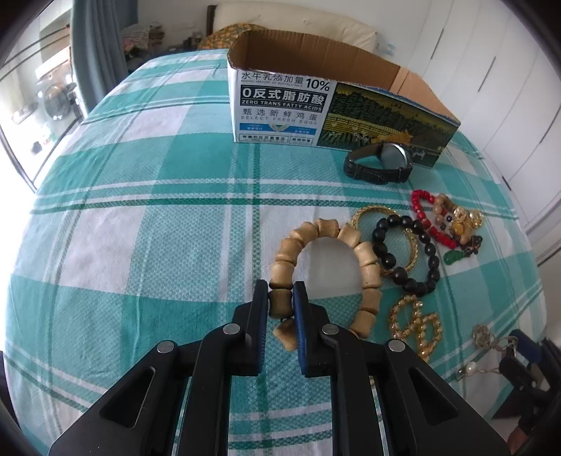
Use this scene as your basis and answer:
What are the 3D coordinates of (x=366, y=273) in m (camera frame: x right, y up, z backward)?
(0.058, -0.027, -0.132)

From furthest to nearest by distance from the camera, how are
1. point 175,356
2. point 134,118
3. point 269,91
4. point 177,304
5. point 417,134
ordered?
point 134,118 > point 417,134 > point 269,91 > point 177,304 > point 175,356

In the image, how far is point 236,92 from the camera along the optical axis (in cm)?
15.8

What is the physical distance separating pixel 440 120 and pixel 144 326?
339 millimetres

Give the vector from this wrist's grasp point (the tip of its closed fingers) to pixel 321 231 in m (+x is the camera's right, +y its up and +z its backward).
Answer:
(0.030, 0.036, -0.015)

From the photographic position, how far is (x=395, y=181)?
7.72 inches

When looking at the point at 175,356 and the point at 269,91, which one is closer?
the point at 175,356

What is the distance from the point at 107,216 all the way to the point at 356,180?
0.235 metres

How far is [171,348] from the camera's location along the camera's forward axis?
6.6 centimetres

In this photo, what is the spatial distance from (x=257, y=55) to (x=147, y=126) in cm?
20.8

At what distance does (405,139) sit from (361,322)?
0.211 metres

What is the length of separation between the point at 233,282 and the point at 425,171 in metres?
0.281

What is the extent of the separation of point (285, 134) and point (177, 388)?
0.713 feet

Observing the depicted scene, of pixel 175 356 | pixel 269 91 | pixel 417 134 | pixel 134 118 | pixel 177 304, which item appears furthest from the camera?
pixel 134 118

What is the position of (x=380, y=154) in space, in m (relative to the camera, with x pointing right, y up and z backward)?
(0.117, 0.089, -0.217)

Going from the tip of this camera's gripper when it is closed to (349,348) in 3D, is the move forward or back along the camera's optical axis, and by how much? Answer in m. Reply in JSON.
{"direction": "back", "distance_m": 0.065}

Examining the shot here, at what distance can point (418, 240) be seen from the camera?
17.4cm

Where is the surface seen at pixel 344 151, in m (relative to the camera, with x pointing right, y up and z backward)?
(0.075, 0.091, -0.225)

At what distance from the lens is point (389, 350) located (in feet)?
0.208

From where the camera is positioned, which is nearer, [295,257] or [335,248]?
[295,257]

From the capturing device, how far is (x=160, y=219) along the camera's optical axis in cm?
15.0

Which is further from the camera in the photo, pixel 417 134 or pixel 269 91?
pixel 417 134

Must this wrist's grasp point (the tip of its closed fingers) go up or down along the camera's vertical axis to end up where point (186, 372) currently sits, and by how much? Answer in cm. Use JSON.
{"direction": "down", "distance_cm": 1.9}

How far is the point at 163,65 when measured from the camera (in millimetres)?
358

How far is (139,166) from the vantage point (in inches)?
6.92

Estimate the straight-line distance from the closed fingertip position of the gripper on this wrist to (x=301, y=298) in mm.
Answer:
30

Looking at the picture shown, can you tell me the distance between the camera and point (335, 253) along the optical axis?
0.157 m
